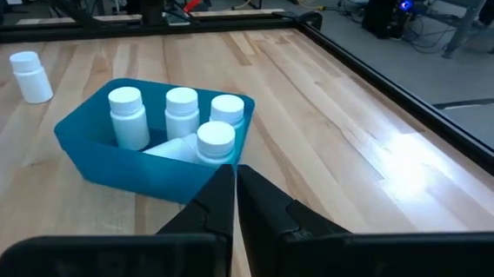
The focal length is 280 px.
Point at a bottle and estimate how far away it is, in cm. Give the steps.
Position in the image: (127, 114)
Endpoints: (112, 121), (145, 116)
Size in the image = √((145 - 112)² + (121 - 116)²) = 33 px
Real size ≈ 3.7 cm
Distance = focal length · real size / size in the image = 280 · 3.7 / 33 = 31.4 cm
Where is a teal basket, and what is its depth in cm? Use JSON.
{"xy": [160, 177], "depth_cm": 26.6}
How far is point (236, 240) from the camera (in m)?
0.258
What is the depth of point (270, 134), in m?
0.383
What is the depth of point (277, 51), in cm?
61.4
